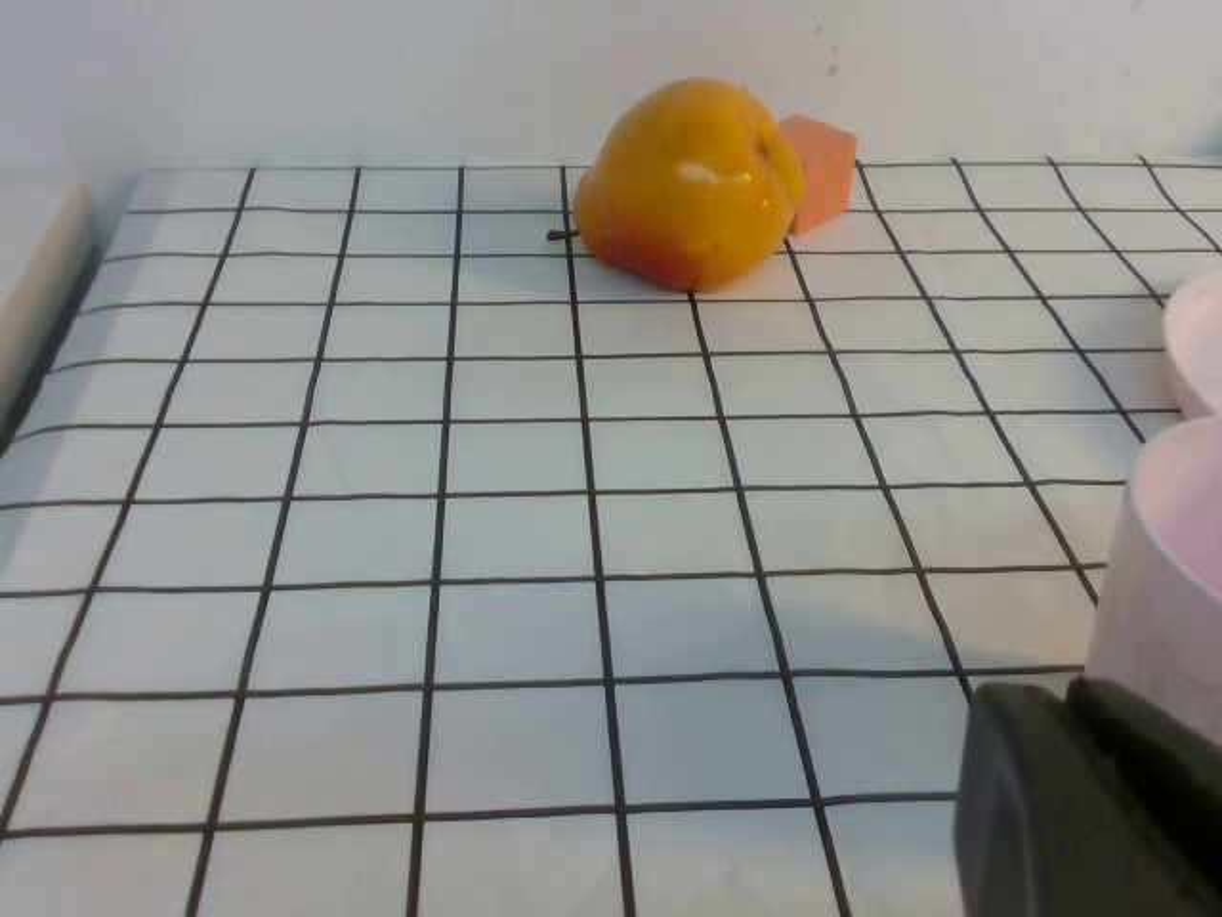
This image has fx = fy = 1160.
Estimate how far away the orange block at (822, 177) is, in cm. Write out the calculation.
Real span ~ 4.4 cm
Endpoints: (817, 121), (826, 220)
Span in pixels = sqrt((826 - 817)**2 + (220 - 121)**2) = 99 px
Depth = focal length * real span / span in pixels = 1160 * 4.4 / 99 = 51.6 cm
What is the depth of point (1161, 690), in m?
0.256
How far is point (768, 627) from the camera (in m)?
0.339
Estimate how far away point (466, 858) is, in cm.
27.8
